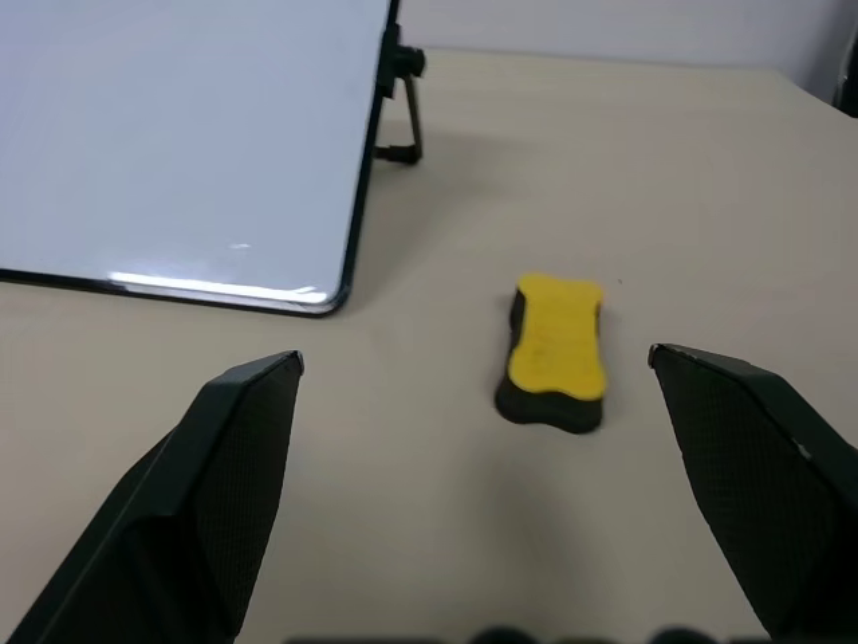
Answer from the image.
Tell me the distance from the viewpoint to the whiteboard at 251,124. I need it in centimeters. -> The camera is 24.0 centimeters from the whiteboard at 251,124.
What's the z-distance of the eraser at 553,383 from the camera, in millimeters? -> Roughly 186 millimeters.
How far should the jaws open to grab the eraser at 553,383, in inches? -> Roughly 1.3 inches.
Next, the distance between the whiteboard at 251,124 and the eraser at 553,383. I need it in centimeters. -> About 17.6 centimeters, straight-line.
